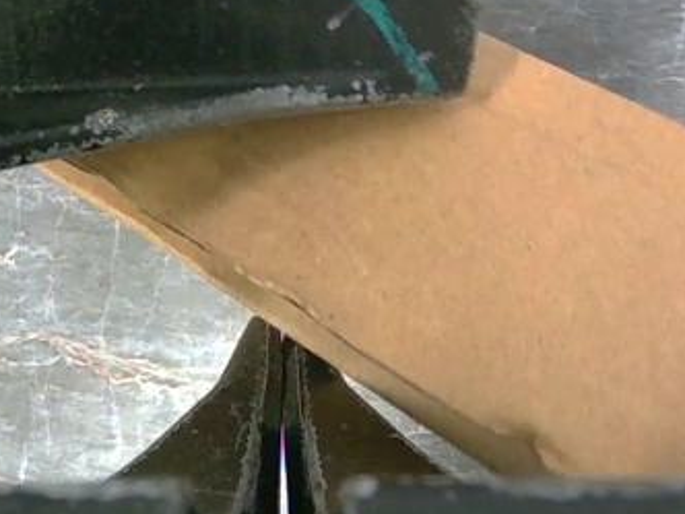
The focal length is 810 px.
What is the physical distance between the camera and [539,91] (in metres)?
0.106

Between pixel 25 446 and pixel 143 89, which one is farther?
pixel 25 446

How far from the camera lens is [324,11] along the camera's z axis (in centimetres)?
8.8

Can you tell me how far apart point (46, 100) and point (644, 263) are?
7.1 centimetres

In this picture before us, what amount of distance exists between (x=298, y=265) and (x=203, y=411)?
22 millimetres

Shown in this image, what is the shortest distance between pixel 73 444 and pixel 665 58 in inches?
7.16

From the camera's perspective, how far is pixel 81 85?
0.082 meters

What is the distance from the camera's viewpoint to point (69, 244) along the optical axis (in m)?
0.227

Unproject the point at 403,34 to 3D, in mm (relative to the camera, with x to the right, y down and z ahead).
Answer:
(7, -26, 93)

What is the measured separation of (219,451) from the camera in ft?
0.291

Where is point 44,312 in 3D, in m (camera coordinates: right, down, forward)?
(-0.085, 0.016, 0.225)

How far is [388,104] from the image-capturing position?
97mm

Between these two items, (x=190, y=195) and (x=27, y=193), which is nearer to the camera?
(x=190, y=195)

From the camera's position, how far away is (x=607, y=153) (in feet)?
0.337

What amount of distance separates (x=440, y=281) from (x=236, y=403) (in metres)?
0.031

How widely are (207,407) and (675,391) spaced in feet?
0.184

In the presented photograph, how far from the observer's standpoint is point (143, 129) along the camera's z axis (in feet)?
0.273

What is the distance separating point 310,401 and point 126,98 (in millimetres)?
45

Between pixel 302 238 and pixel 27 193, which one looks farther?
pixel 27 193

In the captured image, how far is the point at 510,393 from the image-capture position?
0.311 ft

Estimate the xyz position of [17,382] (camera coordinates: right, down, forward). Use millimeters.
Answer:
(-92, 36, 224)
